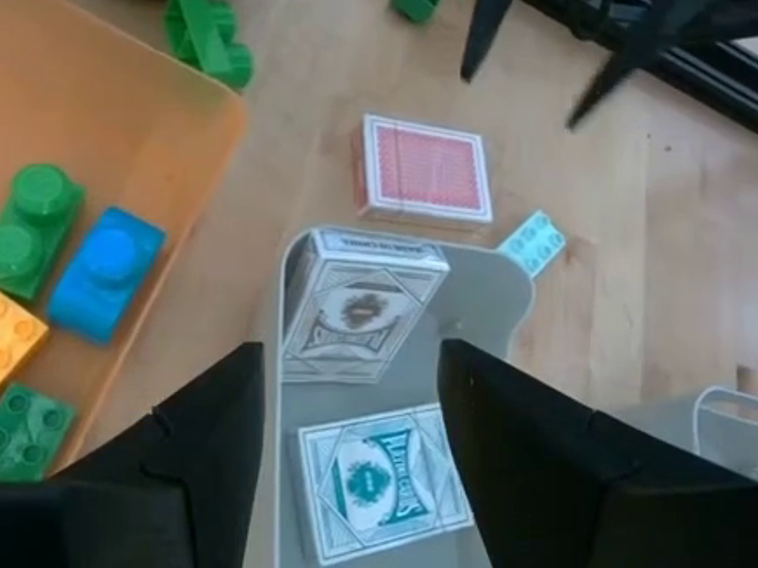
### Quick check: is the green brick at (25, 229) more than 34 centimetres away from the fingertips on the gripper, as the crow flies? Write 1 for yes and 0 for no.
0

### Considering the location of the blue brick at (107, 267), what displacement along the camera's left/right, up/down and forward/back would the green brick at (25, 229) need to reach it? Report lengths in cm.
4.1 to the right, 1.7 down, 1.0 back

